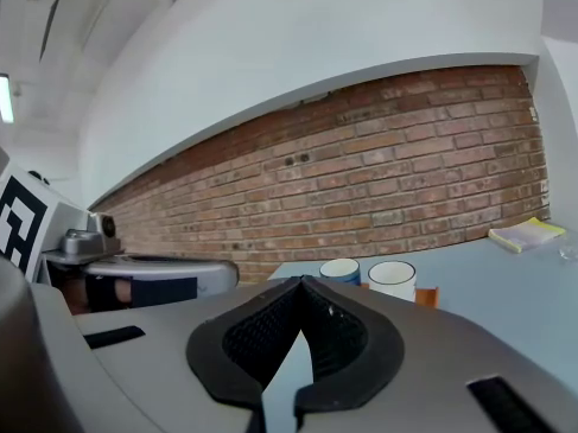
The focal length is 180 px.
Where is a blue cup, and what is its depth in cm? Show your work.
Pixel: (344, 268)
Opposite edges: (319, 272), (359, 272)
Span in the image = 359 - 319 = 40 px
Actual span ≈ 7.3 cm
Depth = focal length · actual span / span in the image = 180 · 7.3 / 40 = 32.9 cm
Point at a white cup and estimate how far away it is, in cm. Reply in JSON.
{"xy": [394, 279], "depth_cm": 26.4}
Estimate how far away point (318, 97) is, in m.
0.69
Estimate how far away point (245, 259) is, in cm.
87.4
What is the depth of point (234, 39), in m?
0.64
